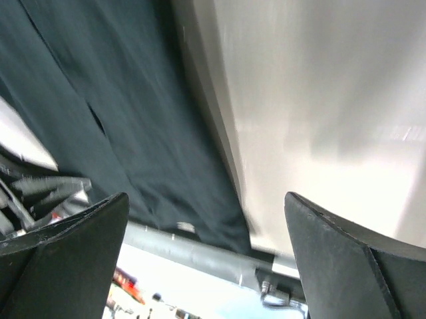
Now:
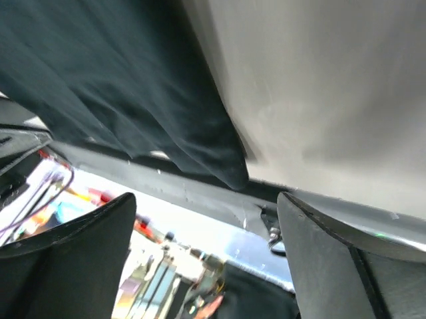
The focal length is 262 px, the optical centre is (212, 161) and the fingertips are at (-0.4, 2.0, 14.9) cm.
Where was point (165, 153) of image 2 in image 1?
[193, 228]
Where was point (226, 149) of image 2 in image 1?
[239, 229]
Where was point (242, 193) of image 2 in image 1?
[241, 255]
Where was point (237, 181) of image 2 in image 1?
[243, 248]
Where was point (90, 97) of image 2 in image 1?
[147, 188]
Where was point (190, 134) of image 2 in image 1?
[219, 220]
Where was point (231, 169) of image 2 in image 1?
[241, 240]
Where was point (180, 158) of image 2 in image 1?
[204, 232]
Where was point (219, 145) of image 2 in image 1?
[235, 225]
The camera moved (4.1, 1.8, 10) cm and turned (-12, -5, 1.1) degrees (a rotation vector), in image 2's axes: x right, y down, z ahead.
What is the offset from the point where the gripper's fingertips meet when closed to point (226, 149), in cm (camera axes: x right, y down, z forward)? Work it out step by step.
Same point in image 1: (239, 229)
Lens distortion: small
Without the rotation = (239, 229) rotated by (12, 5, -1.1) degrees = (262, 172)
Parallax in x = 262 - 226 = 36 px
Pixels from centre = 262 - 212 = 50 px
Depth = (focal length × move right - pixels from centre × move ahead) / parallax = (262 × 4.1 - 50 × 10) / 36 = (1074.2 - 500) / 36 = 574.2 / 36 = 16.0 cm
Right of the camera = (x - centre x) × depth / focal length = (226 - 212) × 16.0 / 262 = 0.9 cm
Down from the camera = (y - centre y) × depth / focal length = (149 - 161) × 16.0 / 262 = -0.7 cm
Offset = (right, down, depth) - fingertips = (0.9, -0.7, 16.0) - (-0.4, 2.0, 14.9) = (1.3, -2.7, 1.1) cm
If I closed now, would that point be between the fingertips? no
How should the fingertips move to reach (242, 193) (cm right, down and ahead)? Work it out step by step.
Same point in image 1: (241, 255)
Lens distortion: small
Without the rotation = (241, 255) rotated by (12, 5, -1.1) degrees = (264, 197)
Parallax in x = 264 - 242 = 22 px
Pixels from centre = 264 - 212 = 52 px
Depth = (focal length × move right - pixels from centre × move ahead) / parallax = (262 × 4.1 - 52 × 10) / 22 = (1074.2 - 520) / 22 = 554.2 / 22 = 25.2 cm
Right of the camera = (x - centre x) × depth / focal length = (242 - 212) × 25.2 / 262 = 2.9 cm
Down from the camera = (y - centre y) × depth / focal length = (193 - 161) × 25.2 / 262 = 3.1 cm
Offset = (right, down, depth) - fingertips = (2.9, 3.1, 25.2) - (-0.4, 2.0, 14.9) = (3.3, 1.1, 10.3) cm
If I closed now, would that point be between the fingertips? no
